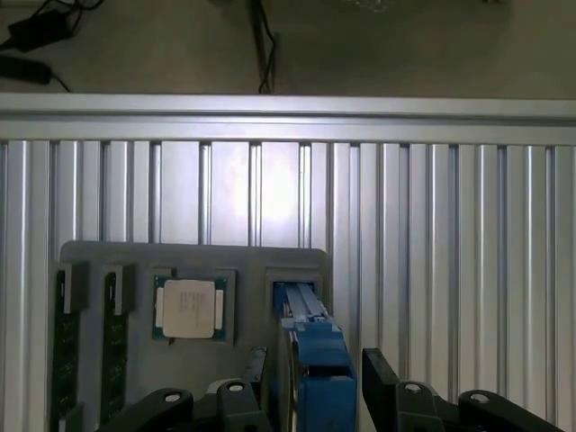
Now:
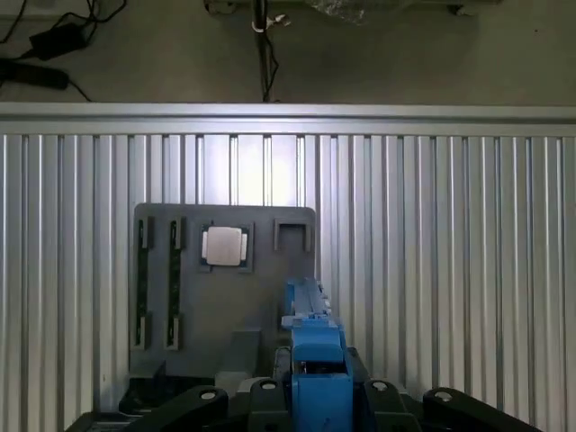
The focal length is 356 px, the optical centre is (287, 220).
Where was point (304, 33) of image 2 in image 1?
[313, 22]
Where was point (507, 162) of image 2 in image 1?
out of view
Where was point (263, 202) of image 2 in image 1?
[248, 241]
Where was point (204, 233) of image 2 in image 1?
[159, 290]
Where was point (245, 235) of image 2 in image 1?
[220, 292]
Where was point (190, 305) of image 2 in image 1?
[139, 393]
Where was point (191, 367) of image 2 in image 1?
out of view
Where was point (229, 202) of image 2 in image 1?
[198, 241]
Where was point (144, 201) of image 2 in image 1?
[73, 237]
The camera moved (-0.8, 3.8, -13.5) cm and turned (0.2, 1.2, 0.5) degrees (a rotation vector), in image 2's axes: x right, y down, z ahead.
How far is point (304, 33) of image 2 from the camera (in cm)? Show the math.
In image 1: (313, 22)
Lens distortion: small
Corrected for the turn = (313, 22) rotated by (-0.2, -1.2, -0.5) degrees = (304, 24)
Disparity in y = 24 − 33 = -9 px, too small to triangulate
Estimated depth ≈ 126.6 cm
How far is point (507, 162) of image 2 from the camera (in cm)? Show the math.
In image 1: out of view, so can't triangulate
Estimated depth ≈ 42.8 cm
